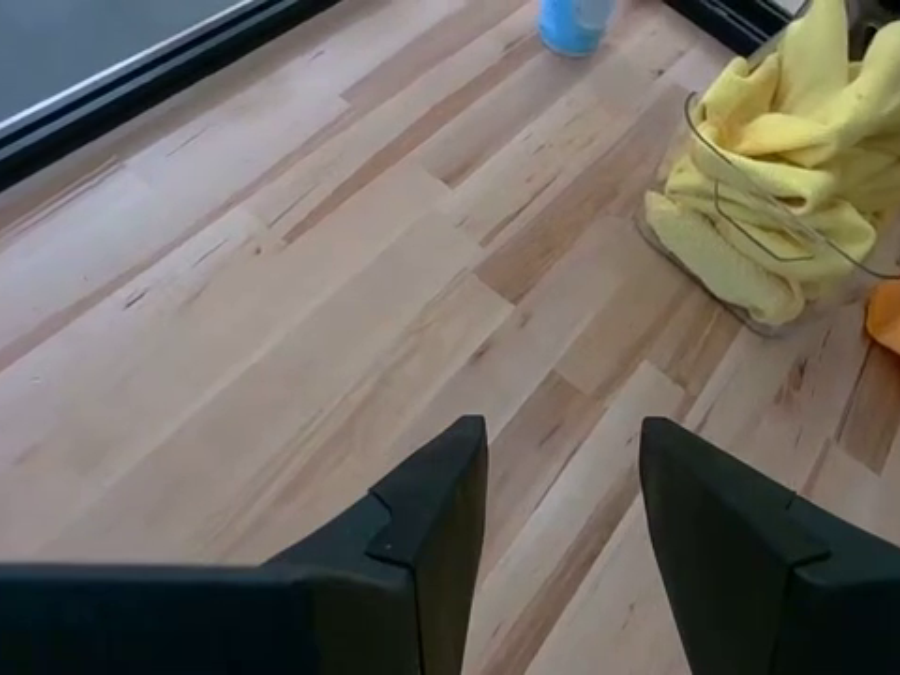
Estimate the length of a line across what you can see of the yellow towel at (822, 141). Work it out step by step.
True size ≈ 13.6 cm
Opposite edges: (763, 62), (884, 222)
Apparent size = sqrt((884 - 763)^2 + (222 - 62)^2) = 201 px
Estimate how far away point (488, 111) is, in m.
0.48
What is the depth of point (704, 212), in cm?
40.8
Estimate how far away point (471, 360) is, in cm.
38.3
